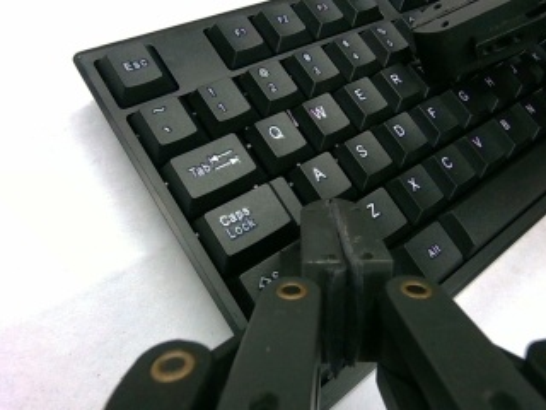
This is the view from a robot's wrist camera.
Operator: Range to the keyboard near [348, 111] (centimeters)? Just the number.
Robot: 13.2
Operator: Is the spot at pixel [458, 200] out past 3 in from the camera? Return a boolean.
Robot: true
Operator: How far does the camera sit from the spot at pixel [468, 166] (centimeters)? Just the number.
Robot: 13.0
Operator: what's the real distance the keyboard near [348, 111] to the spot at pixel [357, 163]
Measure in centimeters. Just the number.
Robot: 2.3
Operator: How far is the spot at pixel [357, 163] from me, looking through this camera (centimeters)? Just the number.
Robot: 12.1
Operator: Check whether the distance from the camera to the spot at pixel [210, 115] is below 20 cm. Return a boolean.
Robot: true
